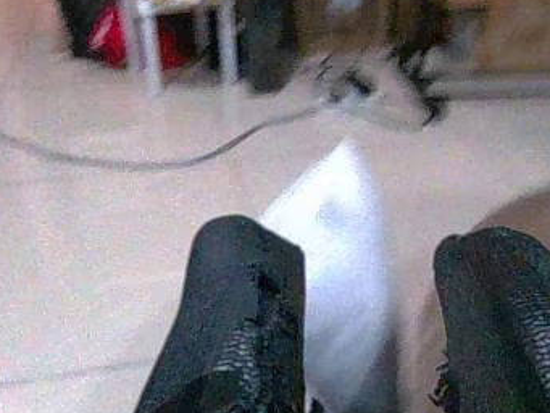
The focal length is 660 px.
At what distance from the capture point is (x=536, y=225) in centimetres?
46.8

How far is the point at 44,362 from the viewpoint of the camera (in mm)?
911

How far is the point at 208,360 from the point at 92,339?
92.1 cm

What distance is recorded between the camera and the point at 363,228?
49.5cm

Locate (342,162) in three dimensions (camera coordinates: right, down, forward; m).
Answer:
(0.059, -0.038, 0.565)

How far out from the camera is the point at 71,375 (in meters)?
0.889

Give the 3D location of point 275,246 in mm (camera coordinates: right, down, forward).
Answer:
(0, 5, 87)

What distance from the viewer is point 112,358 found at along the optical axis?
0.907 meters

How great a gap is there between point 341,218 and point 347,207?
0.019 metres

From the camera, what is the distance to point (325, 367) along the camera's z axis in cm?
40.5

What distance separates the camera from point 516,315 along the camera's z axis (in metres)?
0.072

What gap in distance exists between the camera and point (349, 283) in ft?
1.458

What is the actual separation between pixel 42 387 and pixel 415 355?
24.90 inches

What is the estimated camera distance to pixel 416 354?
0.392 meters

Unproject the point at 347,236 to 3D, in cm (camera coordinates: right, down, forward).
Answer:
(5.4, 2.2, 47.7)
